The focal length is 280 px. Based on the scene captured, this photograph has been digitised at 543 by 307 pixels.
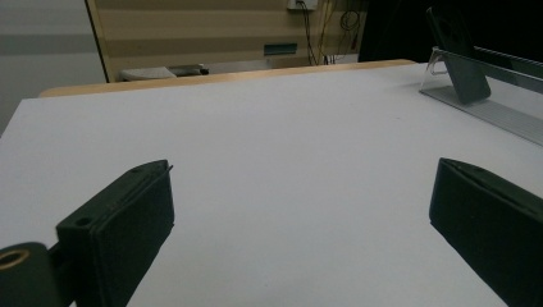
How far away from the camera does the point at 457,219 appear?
0.09 metres

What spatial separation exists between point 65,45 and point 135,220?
142.3cm

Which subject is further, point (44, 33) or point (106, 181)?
point (44, 33)

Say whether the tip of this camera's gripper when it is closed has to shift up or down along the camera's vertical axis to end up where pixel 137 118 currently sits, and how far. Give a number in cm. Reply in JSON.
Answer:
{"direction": "up", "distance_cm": 5.0}

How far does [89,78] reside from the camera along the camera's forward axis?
4.076 feet

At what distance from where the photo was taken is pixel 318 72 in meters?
0.53

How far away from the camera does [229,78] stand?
516 millimetres

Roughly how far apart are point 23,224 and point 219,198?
0.14 meters

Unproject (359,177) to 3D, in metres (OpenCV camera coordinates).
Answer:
(0.083, 0.022, 0.264)

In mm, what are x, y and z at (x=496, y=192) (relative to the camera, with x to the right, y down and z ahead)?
(59, 10, 72)

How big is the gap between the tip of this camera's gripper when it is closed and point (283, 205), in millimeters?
118

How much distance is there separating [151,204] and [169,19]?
1.43 metres

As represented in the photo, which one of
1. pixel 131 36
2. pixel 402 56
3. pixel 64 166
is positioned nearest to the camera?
pixel 64 166

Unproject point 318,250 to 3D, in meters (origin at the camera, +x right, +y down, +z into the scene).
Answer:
(0.032, 0.067, 0.193)

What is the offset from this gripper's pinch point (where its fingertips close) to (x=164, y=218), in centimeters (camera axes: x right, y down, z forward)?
(-4.3, 1.2, -2.8)

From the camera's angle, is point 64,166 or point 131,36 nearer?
point 64,166

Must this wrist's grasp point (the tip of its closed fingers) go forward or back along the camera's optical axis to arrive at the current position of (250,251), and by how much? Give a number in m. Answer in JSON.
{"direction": "forward", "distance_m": 0.075}

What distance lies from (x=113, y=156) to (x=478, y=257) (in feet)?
0.93

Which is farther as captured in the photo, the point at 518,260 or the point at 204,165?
the point at 204,165

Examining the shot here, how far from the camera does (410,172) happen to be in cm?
27.8

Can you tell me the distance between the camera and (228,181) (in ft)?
0.81

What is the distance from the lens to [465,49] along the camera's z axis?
0.46 m

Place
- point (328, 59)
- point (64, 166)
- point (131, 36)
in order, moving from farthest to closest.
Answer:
point (328, 59), point (131, 36), point (64, 166)

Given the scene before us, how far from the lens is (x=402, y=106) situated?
0.42m

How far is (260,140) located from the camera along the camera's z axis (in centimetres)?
30.8

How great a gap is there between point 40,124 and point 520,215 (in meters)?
0.40

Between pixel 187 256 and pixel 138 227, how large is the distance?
4.79 inches
